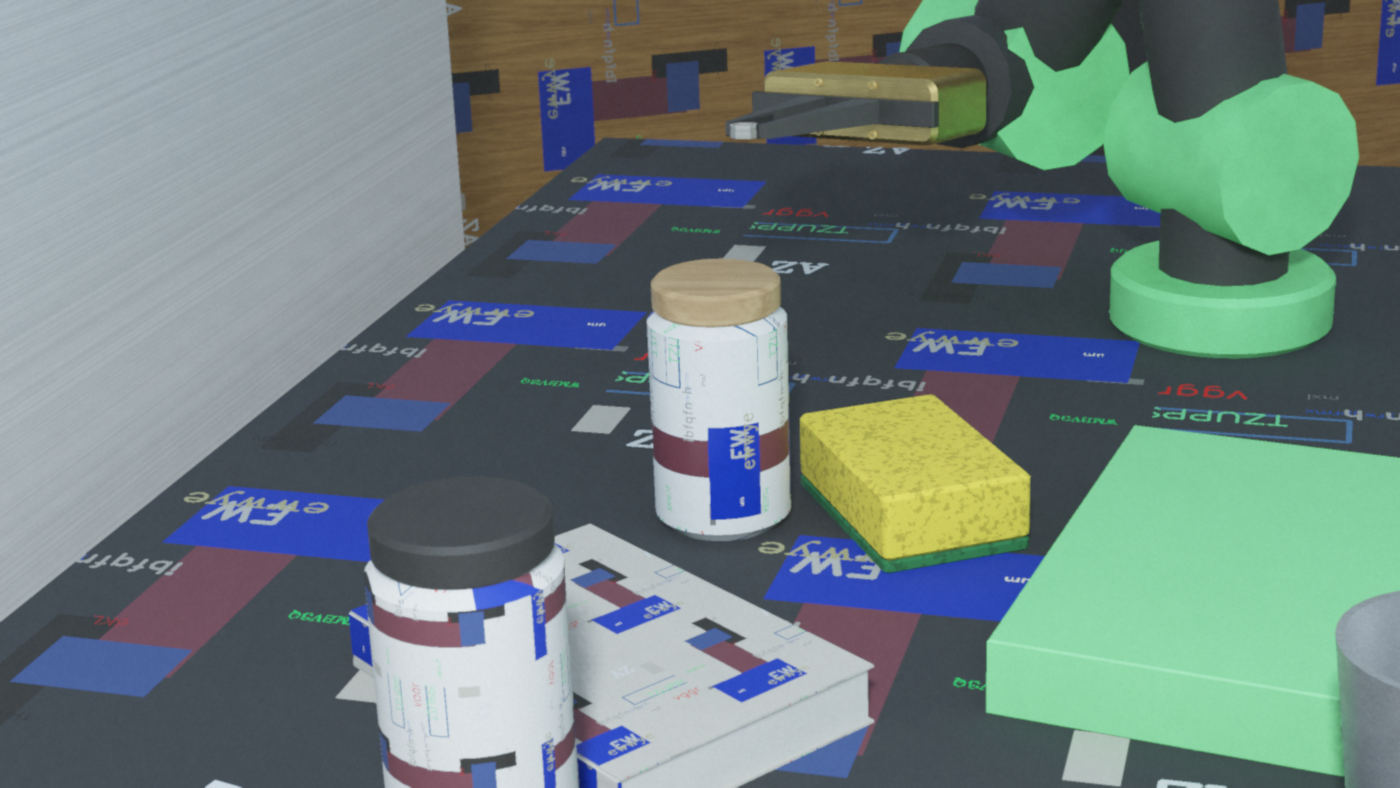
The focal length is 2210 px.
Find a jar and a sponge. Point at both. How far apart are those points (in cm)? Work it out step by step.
Jar: at (470, 637), depth: about 69.3 cm
Sponge: at (914, 483), depth: about 99.9 cm
Difference in the image plane: about 17.3 cm
Depth difference = 99.9 - 69.3 = 30.6 cm
Total distance = sqrt(difference in the image plane^2 + depth difference^2) = sqrt(17.3^2 + 30.6^2) = 35.2 cm
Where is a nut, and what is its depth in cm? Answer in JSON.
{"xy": [743, 130], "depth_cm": 110.7}
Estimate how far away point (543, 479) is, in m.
1.11
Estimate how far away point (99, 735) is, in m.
0.89
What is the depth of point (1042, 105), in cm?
128.9
